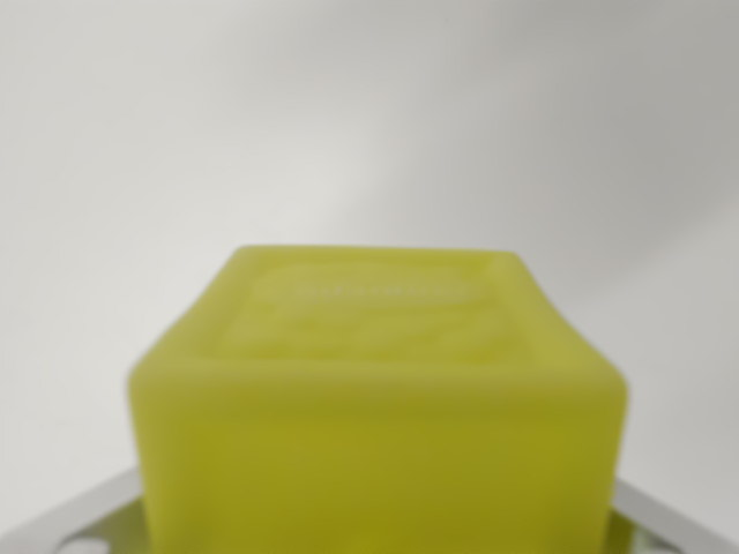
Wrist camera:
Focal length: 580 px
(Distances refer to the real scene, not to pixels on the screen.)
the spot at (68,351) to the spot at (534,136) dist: 325 mm
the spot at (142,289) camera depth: 373 mm
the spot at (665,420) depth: 403 mm
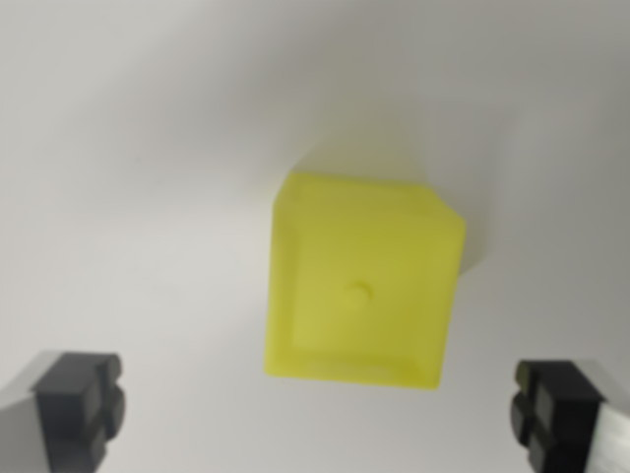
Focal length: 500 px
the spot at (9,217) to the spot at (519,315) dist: 206 mm
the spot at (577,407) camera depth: 92 mm
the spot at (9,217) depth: 194 mm
